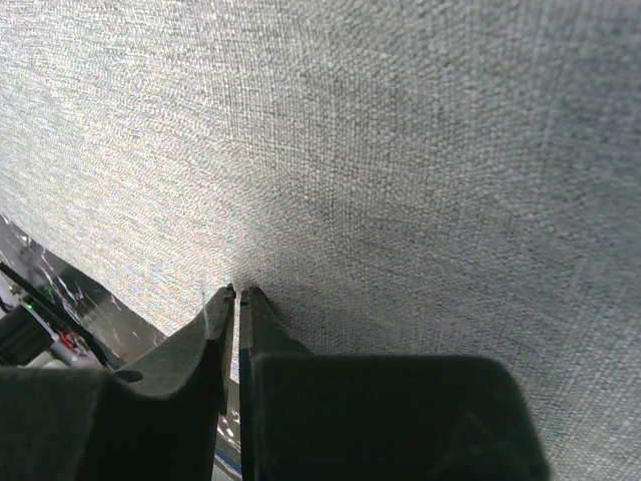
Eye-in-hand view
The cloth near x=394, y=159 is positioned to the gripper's right.
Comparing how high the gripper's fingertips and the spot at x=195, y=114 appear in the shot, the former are lower.
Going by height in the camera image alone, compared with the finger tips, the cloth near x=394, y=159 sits higher.
